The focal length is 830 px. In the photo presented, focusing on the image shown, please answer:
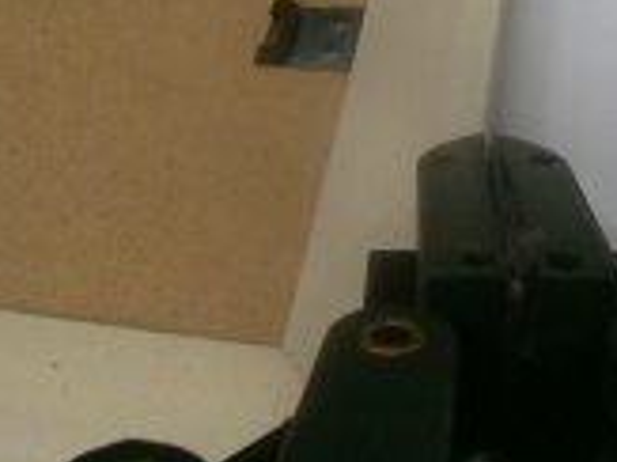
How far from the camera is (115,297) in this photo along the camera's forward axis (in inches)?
4.90

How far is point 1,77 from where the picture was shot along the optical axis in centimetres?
16.7

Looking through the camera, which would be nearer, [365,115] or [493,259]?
[493,259]

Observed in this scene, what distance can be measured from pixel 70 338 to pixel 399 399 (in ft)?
0.23

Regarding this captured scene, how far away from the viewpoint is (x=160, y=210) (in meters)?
0.13

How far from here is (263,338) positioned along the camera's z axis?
11.3 cm

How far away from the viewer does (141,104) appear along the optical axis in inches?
6.00

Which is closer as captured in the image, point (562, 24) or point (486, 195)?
point (486, 195)

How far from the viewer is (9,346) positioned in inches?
4.88

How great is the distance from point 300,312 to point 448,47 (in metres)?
0.06

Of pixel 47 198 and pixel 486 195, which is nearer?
pixel 486 195

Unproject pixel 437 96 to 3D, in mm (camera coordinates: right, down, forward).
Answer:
(21, -22, 134)

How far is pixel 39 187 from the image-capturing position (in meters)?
0.14

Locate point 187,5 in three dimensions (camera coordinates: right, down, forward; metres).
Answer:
(-0.024, -0.045, 0.165)

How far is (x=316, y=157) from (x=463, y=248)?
0.06 m

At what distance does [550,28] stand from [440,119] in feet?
0.13

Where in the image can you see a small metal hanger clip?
[312, 28]

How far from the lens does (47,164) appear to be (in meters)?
0.15
